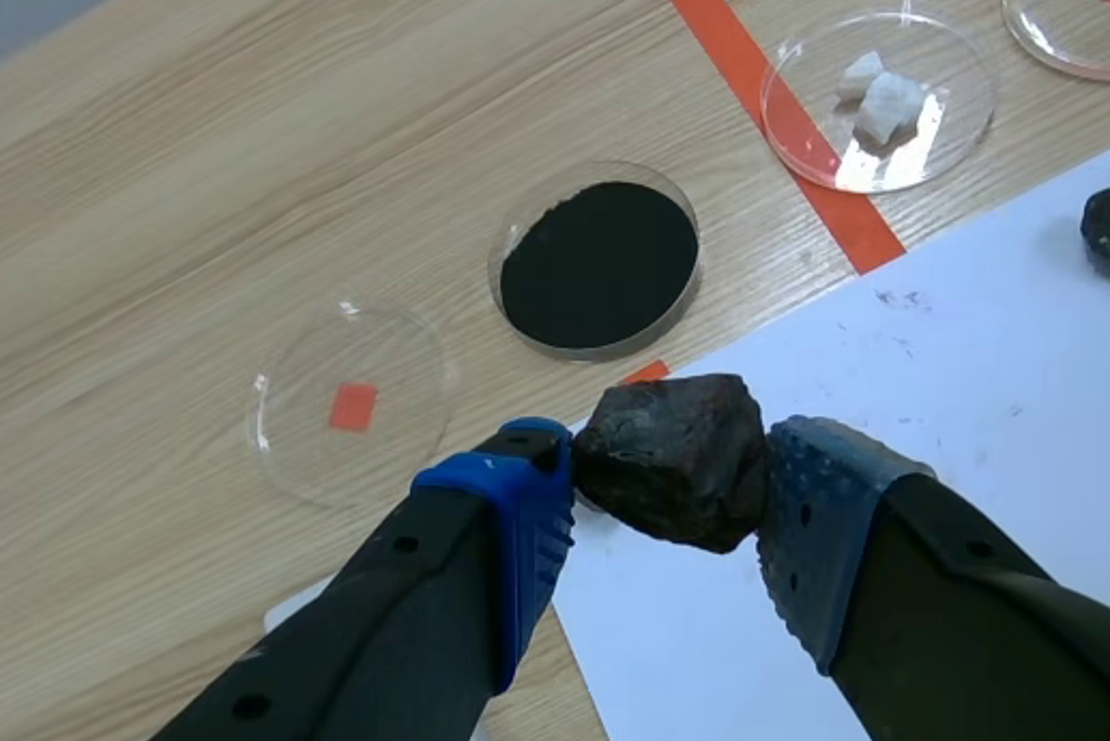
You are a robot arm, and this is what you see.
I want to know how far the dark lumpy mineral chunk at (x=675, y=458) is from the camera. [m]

The estimated depth of the dark lumpy mineral chunk at (x=675, y=458) from the camera is 0.134 metres.

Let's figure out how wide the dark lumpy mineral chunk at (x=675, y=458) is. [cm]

The real width of the dark lumpy mineral chunk at (x=675, y=458) is roughly 3.2 centimetres.

